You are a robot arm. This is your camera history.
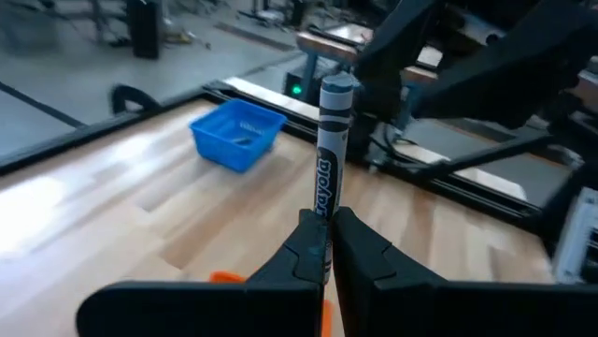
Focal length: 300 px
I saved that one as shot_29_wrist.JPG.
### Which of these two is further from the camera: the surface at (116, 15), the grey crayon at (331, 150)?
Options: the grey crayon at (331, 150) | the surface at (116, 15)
the surface at (116, 15)

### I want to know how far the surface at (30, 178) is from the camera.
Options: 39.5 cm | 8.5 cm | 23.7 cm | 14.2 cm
39.5 cm

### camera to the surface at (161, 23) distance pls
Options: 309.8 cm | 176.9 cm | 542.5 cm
309.8 cm

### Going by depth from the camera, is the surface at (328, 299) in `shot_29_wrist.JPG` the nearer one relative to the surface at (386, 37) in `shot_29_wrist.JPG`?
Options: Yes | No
No

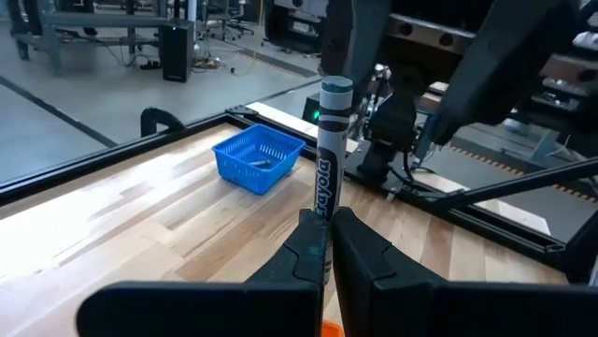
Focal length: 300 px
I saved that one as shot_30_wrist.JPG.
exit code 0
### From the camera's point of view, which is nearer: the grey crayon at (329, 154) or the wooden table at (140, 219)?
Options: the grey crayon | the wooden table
the grey crayon

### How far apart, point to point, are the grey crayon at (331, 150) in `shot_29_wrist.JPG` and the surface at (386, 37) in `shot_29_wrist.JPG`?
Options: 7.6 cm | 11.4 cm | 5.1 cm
7.6 cm

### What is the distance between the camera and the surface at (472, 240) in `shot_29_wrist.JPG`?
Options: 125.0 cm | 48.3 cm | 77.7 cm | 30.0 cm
48.3 cm

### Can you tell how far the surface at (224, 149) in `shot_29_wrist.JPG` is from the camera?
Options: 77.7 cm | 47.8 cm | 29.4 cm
47.8 cm

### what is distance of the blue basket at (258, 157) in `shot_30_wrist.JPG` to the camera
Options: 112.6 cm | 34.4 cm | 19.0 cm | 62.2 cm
62.2 cm

